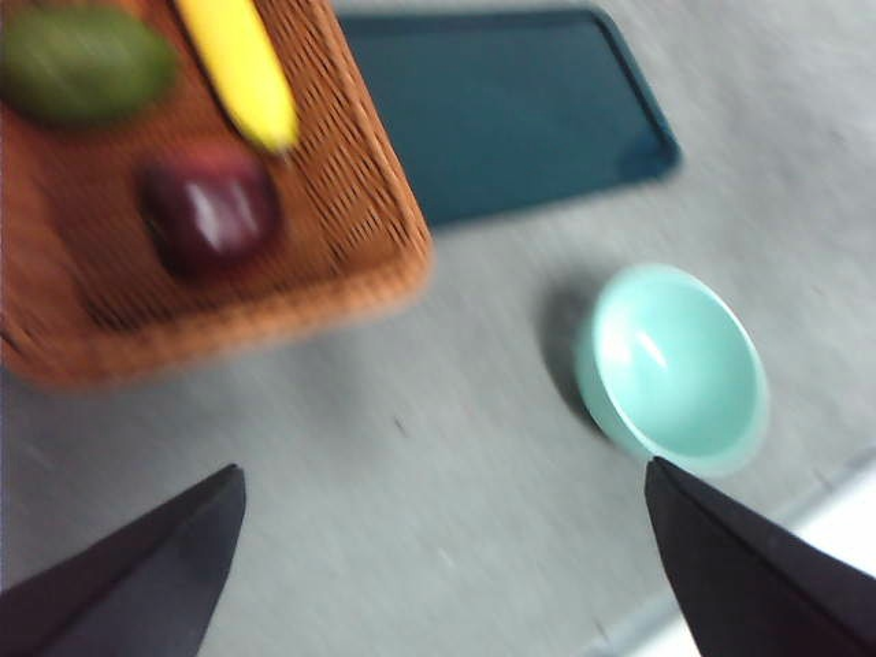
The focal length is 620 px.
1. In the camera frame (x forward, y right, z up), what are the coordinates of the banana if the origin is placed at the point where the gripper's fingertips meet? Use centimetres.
(20.8, -11.9, 18.9)
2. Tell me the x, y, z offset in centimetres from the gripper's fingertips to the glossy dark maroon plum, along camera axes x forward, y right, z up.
(16.2, -11.1, 9.1)
